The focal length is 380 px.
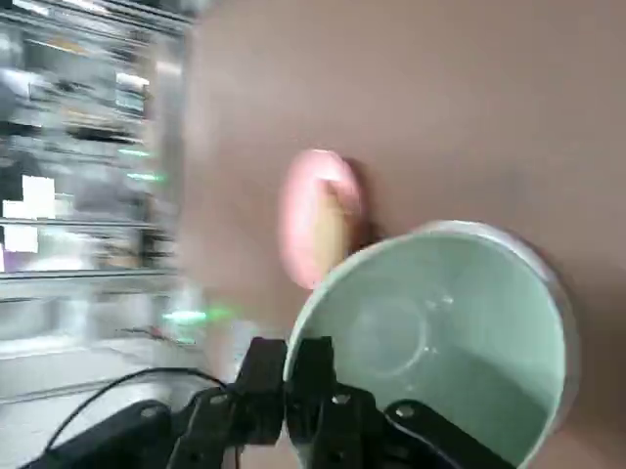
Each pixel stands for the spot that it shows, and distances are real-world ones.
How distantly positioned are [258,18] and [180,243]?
120.8 centimetres

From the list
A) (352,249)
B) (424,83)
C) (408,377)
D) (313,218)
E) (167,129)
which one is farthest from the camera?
(167,129)

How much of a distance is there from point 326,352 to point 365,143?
1.284 feet

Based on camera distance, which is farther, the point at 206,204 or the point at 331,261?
the point at 206,204

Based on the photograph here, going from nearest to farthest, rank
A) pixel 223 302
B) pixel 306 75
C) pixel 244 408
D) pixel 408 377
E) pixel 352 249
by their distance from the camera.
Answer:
pixel 244 408, pixel 408 377, pixel 352 249, pixel 306 75, pixel 223 302

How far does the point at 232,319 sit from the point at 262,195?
0.382m

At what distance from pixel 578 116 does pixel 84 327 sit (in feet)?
9.393

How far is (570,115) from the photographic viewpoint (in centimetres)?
26.3

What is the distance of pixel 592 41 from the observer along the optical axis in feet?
0.828

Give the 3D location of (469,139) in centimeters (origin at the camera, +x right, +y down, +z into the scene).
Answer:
(13.9, -9.0, 34.0)

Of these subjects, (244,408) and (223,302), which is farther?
(223,302)

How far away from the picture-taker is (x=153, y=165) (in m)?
3.180

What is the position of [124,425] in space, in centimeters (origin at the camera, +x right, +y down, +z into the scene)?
(-4.7, 4.6, 9.2)

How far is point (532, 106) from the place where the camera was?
0.287 metres

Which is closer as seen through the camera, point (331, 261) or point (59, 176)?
point (331, 261)

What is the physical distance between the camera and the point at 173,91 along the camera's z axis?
2.115 m

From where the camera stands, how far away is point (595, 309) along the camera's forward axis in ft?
0.814

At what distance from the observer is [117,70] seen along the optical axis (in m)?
3.523

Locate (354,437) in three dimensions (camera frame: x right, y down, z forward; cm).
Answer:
(0.9, 4.5, 8.6)

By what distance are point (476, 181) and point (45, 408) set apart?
3.004m

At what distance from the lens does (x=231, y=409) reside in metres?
0.098

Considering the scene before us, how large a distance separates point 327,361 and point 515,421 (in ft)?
0.306

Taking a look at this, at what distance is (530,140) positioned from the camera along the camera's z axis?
0.947ft
